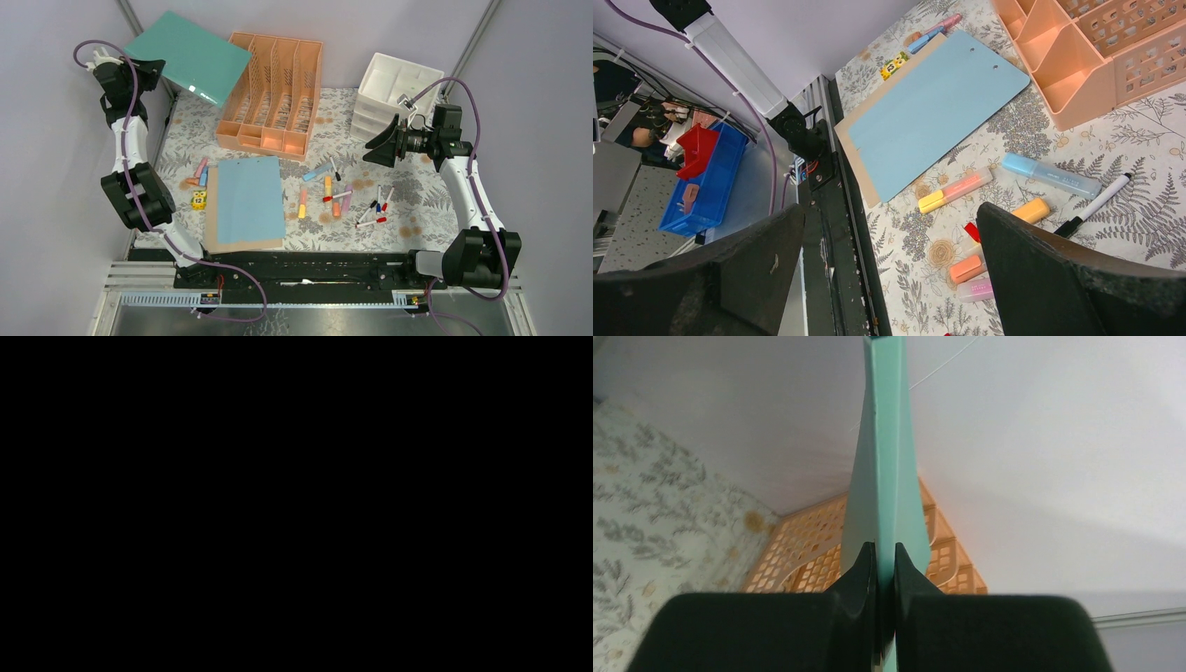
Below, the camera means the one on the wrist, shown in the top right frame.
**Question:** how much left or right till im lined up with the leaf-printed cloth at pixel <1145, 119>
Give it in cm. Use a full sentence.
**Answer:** Seen from the wrist camera, the leaf-printed cloth at pixel <1145, 119> is offset from the fingertips by 29.8 centimetres to the right.

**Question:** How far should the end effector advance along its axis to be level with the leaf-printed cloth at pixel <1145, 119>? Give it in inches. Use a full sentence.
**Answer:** The approach depth from the fingertips to the leaf-printed cloth at pixel <1145, 119> is about 7.5 inches.

